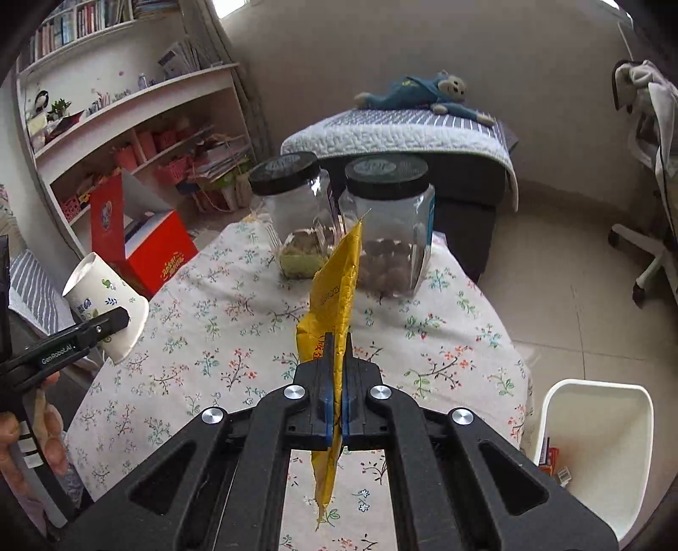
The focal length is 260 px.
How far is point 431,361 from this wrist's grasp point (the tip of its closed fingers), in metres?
0.176

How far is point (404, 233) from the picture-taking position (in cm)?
27.2

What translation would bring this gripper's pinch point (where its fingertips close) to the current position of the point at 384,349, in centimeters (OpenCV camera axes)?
(5.0, 4.5, 15.7)

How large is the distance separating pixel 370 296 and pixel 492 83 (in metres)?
1.001

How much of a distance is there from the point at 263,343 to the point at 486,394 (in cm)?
27.1

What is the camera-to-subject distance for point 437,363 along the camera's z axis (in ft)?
0.853

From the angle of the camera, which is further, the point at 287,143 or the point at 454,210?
the point at 287,143

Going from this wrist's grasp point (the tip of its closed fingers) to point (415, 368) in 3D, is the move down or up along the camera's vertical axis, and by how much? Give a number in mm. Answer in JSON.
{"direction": "down", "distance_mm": 61}

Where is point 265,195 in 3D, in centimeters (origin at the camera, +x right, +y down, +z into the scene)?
(-8.9, -9.8, 29.4)

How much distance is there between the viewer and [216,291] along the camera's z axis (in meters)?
0.406

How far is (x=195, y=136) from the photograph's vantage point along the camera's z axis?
1.079 m

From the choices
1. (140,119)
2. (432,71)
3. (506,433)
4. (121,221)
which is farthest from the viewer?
(432,71)

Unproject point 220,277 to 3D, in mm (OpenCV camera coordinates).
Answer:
(-211, 0, 431)

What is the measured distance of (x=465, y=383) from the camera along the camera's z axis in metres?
0.235

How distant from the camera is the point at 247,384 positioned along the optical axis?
0.917 feet

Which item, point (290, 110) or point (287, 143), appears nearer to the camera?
point (287, 143)

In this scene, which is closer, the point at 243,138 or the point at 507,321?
the point at 507,321

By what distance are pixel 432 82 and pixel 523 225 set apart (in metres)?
0.607

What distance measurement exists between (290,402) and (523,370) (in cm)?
28.5

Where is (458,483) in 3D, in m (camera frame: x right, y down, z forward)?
(0.032, 0.054, 0.048)

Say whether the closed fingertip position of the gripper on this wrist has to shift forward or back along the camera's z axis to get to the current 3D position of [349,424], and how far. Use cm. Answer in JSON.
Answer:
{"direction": "back", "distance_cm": 6.0}

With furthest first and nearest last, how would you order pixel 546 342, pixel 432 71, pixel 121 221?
pixel 432 71
pixel 121 221
pixel 546 342

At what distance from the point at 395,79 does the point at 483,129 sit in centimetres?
60.9

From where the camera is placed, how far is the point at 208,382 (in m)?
0.287

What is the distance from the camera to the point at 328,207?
1.106 ft

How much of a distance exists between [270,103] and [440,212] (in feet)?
3.624

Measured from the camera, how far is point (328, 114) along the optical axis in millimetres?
1064
